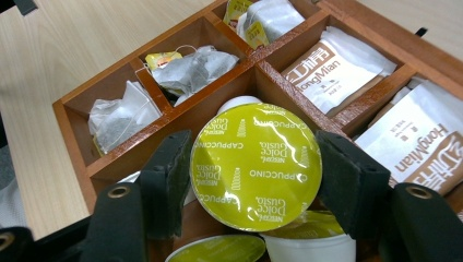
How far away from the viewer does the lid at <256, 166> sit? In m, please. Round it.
Estimated at 0.08 metres.
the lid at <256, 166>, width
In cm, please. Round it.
Probably around 4 centimetres.
